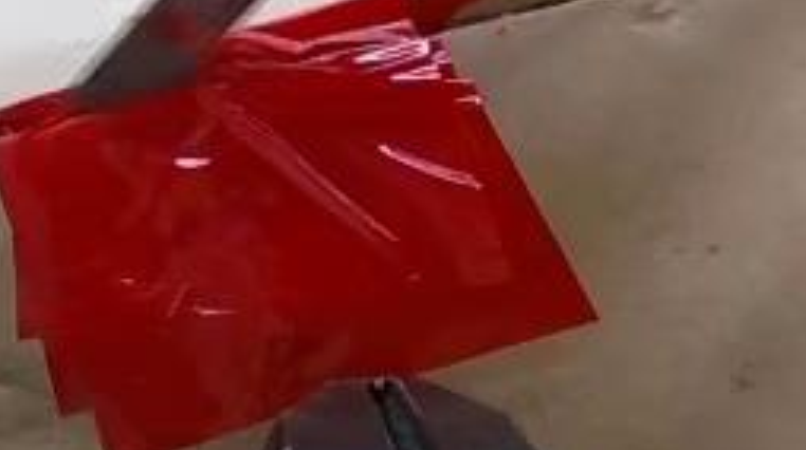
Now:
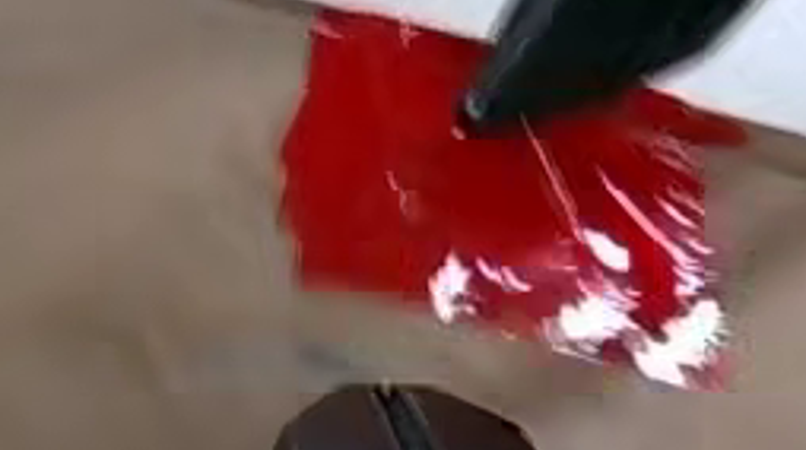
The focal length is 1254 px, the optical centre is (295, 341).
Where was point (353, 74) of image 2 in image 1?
moved
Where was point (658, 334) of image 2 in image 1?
moved
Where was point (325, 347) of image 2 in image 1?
moved
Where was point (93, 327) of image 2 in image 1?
moved
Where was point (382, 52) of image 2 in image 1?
moved
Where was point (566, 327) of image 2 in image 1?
moved
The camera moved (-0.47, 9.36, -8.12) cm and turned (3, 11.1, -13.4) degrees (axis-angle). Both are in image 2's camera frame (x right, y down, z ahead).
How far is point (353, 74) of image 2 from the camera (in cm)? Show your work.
Same point in image 1: it moved, so can't triangulate
Depth ≈ 13.7 cm
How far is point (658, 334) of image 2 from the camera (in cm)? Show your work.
Same point in image 1: it moved, so can't triangulate
Depth ≈ 12.3 cm
